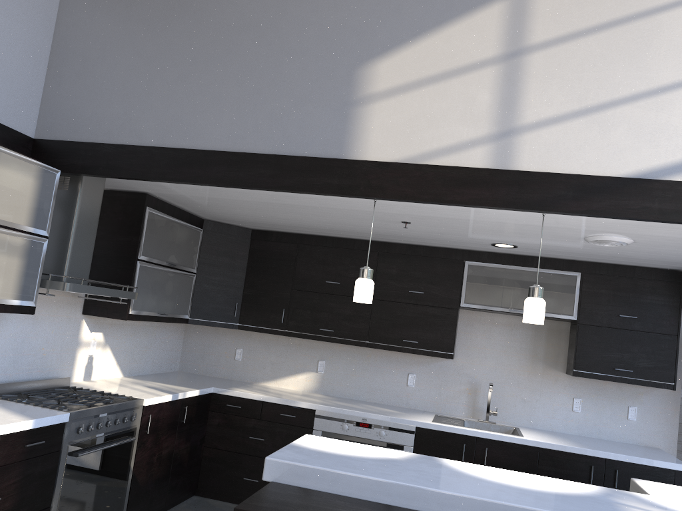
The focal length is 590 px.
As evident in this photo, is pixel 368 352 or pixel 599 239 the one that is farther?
pixel 368 352

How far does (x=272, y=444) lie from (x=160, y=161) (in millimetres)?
2481

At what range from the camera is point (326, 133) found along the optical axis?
3156mm

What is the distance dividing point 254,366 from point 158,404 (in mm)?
1540

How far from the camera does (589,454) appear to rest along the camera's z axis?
13.8 ft

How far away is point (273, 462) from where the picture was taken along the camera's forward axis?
2.41m

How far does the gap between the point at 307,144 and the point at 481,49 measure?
40.3 inches

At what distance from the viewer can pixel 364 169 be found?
10.0 feet

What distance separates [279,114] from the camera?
10.6 feet

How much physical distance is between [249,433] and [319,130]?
268cm

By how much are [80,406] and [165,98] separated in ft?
6.12

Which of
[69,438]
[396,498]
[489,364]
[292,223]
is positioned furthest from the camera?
[489,364]

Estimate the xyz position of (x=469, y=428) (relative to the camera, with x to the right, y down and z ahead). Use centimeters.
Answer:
(96, 123, 442)

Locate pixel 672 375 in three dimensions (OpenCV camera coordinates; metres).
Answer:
(2.50, 0.84, 4.45)

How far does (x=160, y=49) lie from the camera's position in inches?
136

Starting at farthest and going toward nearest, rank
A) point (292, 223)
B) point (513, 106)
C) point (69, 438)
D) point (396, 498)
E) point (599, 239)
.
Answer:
point (292, 223), point (599, 239), point (69, 438), point (513, 106), point (396, 498)

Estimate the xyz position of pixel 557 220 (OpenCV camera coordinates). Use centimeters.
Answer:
(124, -25, 339)

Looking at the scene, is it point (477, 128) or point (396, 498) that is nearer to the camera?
point (396, 498)

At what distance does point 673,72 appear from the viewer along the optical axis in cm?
282

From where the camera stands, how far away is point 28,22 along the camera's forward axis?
3.43 metres

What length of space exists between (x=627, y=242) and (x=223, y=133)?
8.28ft

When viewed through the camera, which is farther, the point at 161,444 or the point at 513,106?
the point at 161,444

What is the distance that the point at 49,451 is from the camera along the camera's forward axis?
3014mm
